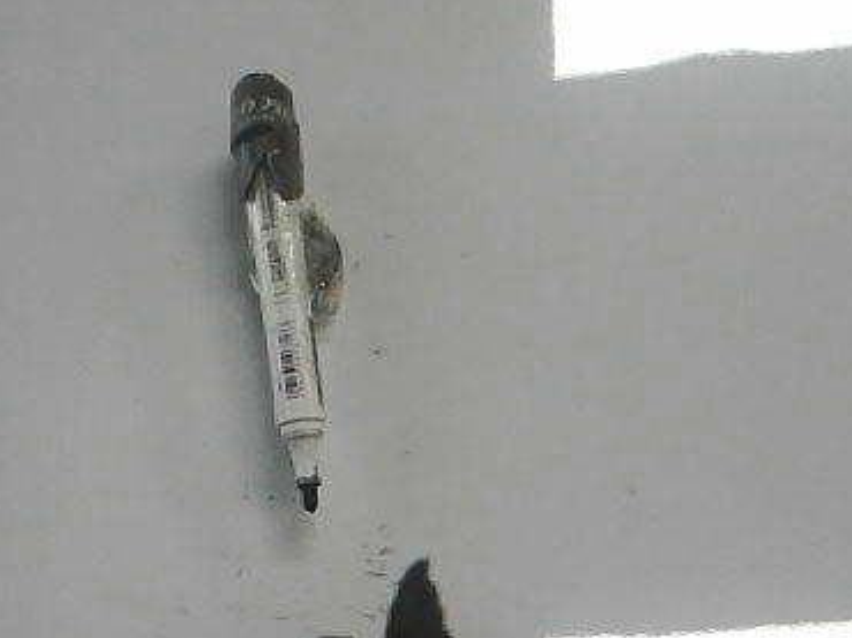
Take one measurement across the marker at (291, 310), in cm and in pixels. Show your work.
Actual size ≈ 12.5 cm
Edge pixels: (255, 74), (319, 488)
Apparent size = sqrt((319 - 255)^2 + (488 - 74)^2) = 419 px
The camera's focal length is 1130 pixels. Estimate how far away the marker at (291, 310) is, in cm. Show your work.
Depth = focal length * actual size / apparent size = 1130 * 12.5 / 419 = 33.7 cm
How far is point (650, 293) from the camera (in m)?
0.35
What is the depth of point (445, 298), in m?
0.36
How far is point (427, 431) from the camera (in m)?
0.35
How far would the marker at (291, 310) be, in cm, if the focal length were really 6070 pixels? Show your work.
Depth = focal length * actual size / apparent size = 6070 * 12.5 / 419 = 181.1 cm
